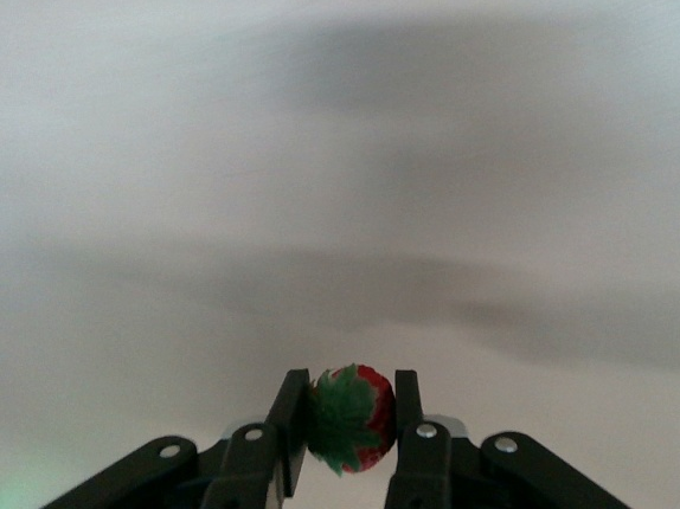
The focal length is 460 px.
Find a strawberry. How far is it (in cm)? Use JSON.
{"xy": [352, 416], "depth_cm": 13.6}
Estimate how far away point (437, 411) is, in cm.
24.4
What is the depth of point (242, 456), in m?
0.11
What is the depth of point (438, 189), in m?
0.20
